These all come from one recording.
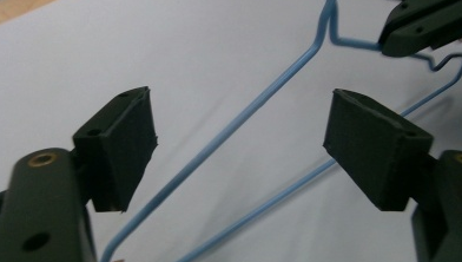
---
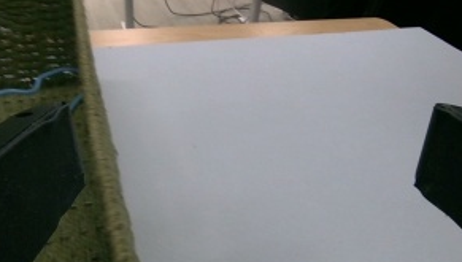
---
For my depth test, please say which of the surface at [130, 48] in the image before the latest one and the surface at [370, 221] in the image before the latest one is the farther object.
the surface at [130, 48] in the image before the latest one
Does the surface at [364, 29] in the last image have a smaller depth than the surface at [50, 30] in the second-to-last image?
no
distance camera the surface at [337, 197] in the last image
approximately 31.2 centimetres
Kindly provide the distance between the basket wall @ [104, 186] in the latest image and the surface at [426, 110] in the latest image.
approximately 45.1 centimetres
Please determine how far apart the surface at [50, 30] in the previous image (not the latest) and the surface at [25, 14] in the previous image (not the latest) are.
approximately 4.8 centimetres
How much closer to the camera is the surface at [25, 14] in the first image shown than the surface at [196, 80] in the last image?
13.0 centimetres
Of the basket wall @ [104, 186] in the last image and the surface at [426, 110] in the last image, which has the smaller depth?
the basket wall @ [104, 186] in the last image
